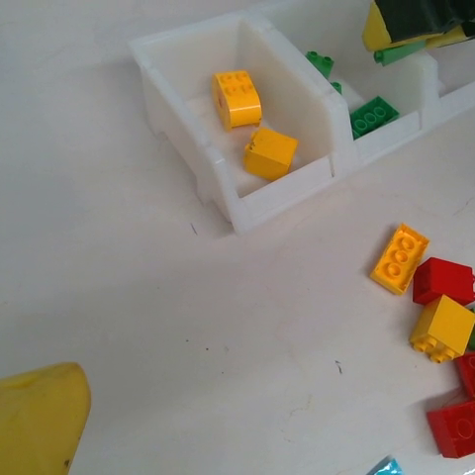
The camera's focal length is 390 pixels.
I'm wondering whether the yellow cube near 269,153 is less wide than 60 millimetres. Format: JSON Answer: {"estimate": true}
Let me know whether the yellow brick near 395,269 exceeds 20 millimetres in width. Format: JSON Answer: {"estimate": true}
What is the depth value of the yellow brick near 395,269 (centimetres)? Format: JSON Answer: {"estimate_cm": 34.4}
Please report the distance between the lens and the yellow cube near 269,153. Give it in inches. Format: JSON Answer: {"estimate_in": 13.6}
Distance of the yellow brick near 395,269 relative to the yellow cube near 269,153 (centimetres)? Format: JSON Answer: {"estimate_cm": 15.1}
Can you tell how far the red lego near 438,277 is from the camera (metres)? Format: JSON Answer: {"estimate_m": 0.321}
